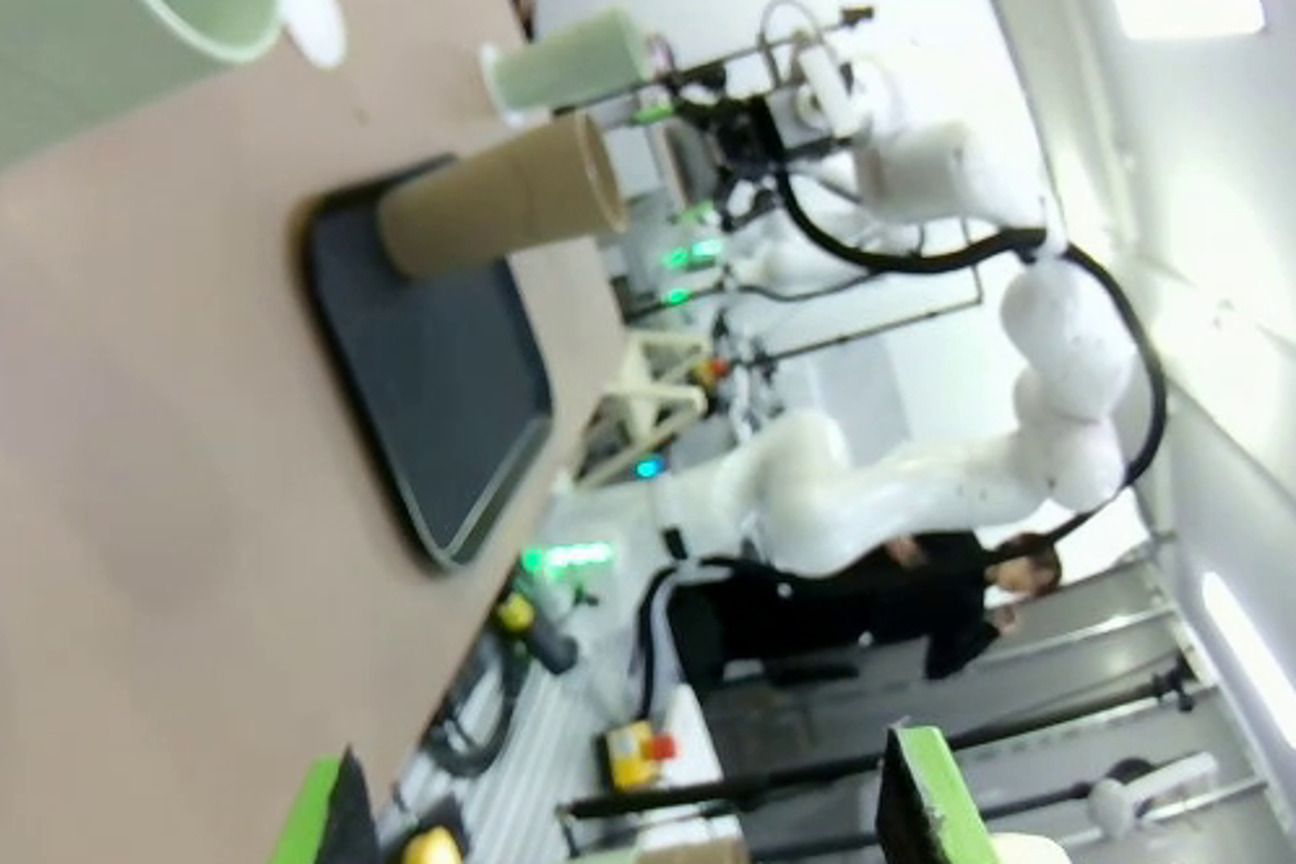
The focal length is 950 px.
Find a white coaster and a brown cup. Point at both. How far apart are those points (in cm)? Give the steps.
White coaster: at (313, 9), depth ≈ 62.5 cm
Brown cup: at (542, 186), depth ≈ 59.2 cm
Gap in the image plane ≈ 22.3 cm
Depth gap = 62.5 − 59.2 = 3.3 cm
Straight-line distance = √(gap in the image plane² + depth gap²) = √(22.3² + 3.3²) = 22.5 cm
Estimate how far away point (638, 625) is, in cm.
126.1
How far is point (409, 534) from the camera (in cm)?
59.5
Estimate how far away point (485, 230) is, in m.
0.615
